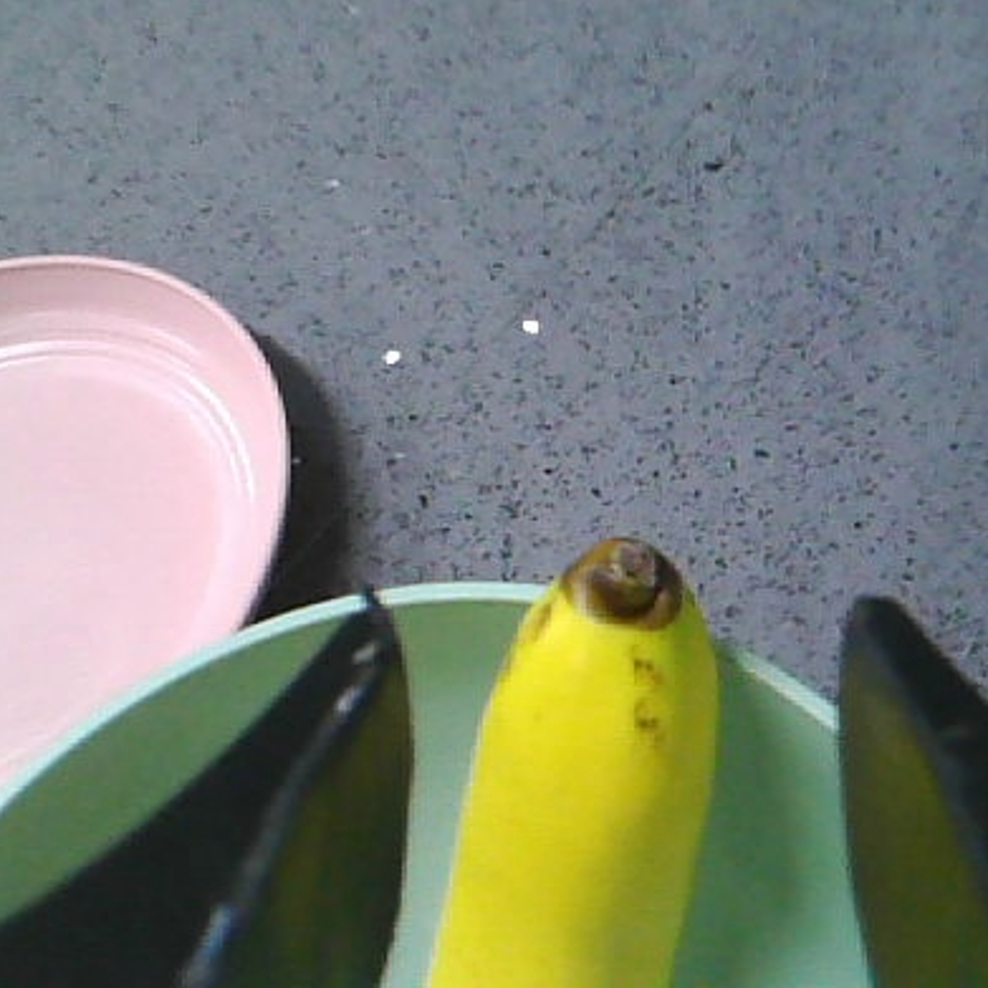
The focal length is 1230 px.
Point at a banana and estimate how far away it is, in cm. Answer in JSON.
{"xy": [597, 746], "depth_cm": 18.0}
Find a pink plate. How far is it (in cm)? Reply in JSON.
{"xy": [41, 456], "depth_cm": 36.6}
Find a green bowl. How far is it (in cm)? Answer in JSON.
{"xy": [771, 923], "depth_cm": 21.7}
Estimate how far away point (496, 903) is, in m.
0.187
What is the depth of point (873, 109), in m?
0.421
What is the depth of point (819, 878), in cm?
20.8
